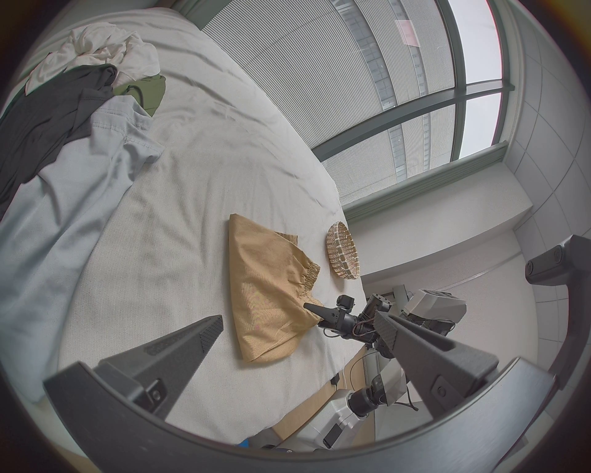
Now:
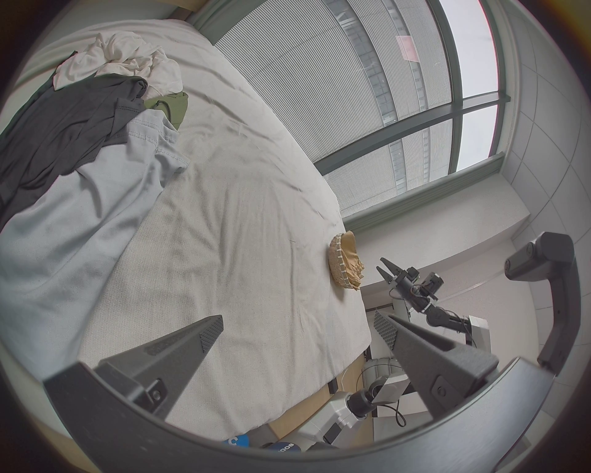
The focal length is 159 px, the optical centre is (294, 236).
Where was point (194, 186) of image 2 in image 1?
[169, 177]
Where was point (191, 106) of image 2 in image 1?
[170, 90]
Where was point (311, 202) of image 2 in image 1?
[307, 190]
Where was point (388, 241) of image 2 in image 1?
[389, 229]
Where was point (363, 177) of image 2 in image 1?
[362, 163]
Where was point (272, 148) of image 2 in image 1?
[264, 132]
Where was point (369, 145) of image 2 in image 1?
[368, 130]
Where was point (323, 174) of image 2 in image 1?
[321, 160]
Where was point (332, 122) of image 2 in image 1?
[329, 106]
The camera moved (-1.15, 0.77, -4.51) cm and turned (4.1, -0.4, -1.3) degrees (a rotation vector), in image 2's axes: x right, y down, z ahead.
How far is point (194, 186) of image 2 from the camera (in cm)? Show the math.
Same point in image 1: (169, 177)
Lens distortion: too large to triangulate
Depth by eye ≈ 26.2 cm
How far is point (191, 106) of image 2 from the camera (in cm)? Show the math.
Same point in image 1: (170, 90)
Lens distortion: too large to triangulate
Depth by eye ≈ 29.5 cm
